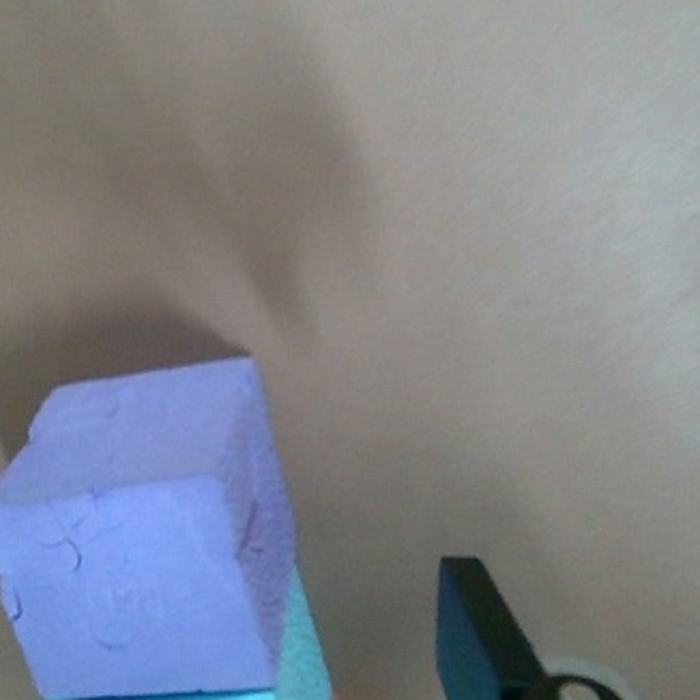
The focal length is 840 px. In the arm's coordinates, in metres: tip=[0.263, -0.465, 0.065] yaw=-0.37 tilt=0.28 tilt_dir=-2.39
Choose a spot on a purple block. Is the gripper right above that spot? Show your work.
Purple block: at (138, 527)
Going straight down, the gripper lands at: (209, 541)
Error right in the picture ≈ -0.015 m
Error up in the picture ≈ 0.004 m
Picture right, in the arm's axes = (cos(yaw), sin(yaw)) = (cos(-0.37), sin(-0.37)) = (0.932, -0.362)
Picture up, in the arm's axes = (-sin(yaw), cos(yaw)) = (0.362, 0.932)
Move = error right · picture right + error up · picture up = -0.015 · (0.932, -0.362) + 0.004 · (0.362, 0.932) = (-0.013, 0.009) m
New position = tip + move = (0.263, -0.465) + (-0.013, 0.009) = (0.250, -0.456) m
Distance to move = √((-0.013)² + 0.009²) = 0.016 m
Lined up (within 0.02 m)? 0.016 < 0.02, so yes
